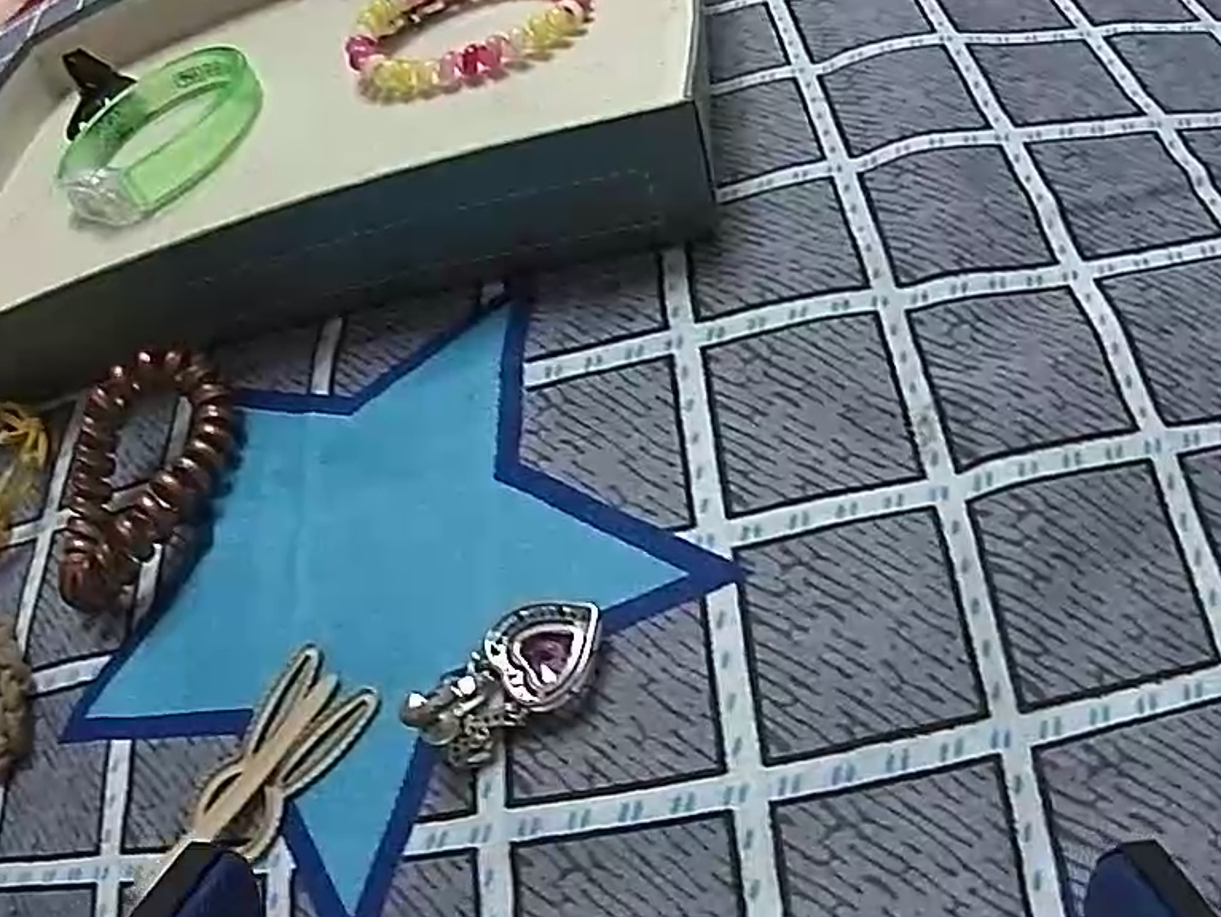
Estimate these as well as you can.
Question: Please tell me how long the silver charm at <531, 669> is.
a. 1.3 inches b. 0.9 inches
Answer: a

